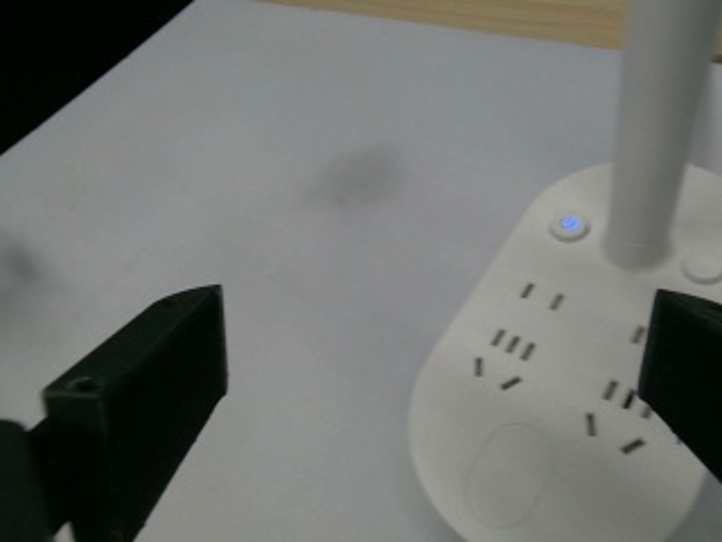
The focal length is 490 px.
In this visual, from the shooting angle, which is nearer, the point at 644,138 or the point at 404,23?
the point at 644,138

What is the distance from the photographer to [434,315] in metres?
0.238

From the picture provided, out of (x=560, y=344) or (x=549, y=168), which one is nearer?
(x=560, y=344)

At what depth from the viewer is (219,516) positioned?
0.727 feet

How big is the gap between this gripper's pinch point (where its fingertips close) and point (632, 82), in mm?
88

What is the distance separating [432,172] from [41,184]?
14.67 inches

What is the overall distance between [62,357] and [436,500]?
264 millimetres

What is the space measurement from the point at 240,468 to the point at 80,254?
235 millimetres

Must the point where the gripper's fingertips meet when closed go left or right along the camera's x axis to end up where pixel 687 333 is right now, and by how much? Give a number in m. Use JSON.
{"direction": "right", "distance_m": 0.043}

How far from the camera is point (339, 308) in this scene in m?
0.261

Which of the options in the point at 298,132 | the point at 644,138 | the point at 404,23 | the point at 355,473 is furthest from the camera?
the point at 404,23

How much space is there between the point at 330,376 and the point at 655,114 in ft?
0.569

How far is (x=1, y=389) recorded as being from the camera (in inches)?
12.65

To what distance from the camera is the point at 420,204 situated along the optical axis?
281 millimetres

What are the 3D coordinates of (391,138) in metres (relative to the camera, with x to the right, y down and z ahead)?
(0.020, -0.087, 0.322)

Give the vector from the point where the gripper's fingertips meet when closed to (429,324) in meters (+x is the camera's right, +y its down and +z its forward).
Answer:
(0.020, 0.017, 0.125)

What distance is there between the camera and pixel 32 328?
0.345 meters

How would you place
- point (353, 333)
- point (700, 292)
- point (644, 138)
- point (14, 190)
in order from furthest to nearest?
point (14, 190), point (353, 333), point (700, 292), point (644, 138)

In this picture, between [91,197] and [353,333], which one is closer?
[353,333]

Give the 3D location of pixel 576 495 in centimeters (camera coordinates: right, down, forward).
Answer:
(6.8, 7.0, 14.9)

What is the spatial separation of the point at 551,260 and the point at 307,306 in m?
0.130

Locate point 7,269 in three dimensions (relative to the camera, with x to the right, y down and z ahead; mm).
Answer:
(-279, -1, 397)

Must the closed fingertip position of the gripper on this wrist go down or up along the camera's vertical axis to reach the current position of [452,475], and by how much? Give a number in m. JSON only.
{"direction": "down", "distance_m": 0.062}

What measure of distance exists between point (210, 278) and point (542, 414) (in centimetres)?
21.6

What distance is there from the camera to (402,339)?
0.237 m

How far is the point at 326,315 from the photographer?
0.262 m

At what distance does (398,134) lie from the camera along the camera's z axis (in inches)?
12.67
